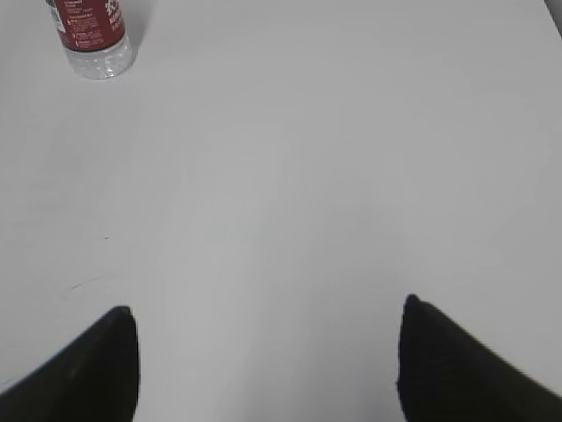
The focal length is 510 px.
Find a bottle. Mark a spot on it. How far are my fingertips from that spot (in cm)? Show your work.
Where the fingertips would meet: pixel (268, 337), depth ≈ 12.1 cm
Bottle: pixel (89, 25), depth ≈ 46.6 cm
Ahead = object depth - fingertip depth = 46.6 - 12.1 = 34.5 cm
Right of the fingertips ≈ -16.5 cm
Down from the fingertips ≈ -21.1 cm
Straight-line distance = √(ahead² + right² + down²) = √(34.5² + (-16.5)² + (-21.1)²) = 43.7 cm
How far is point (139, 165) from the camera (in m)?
0.448
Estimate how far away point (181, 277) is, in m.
0.382
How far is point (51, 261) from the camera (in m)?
0.390
